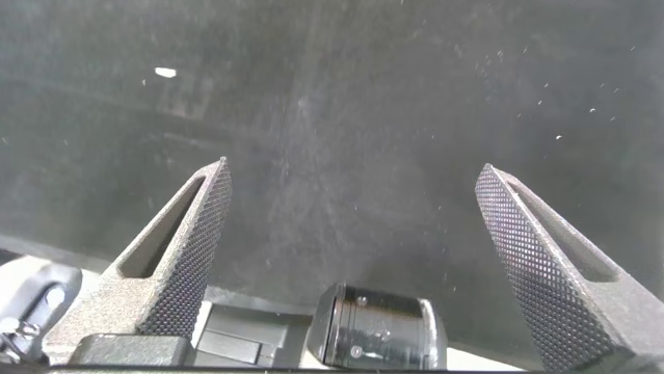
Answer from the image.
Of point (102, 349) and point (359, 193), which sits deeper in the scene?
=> point (359, 193)
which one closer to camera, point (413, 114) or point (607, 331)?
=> point (607, 331)
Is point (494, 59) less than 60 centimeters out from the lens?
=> yes
